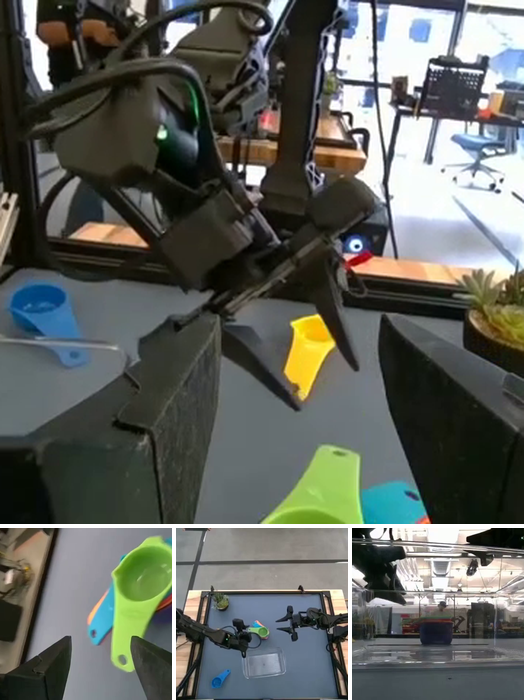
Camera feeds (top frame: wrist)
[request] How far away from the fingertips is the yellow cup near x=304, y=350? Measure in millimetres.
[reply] 403
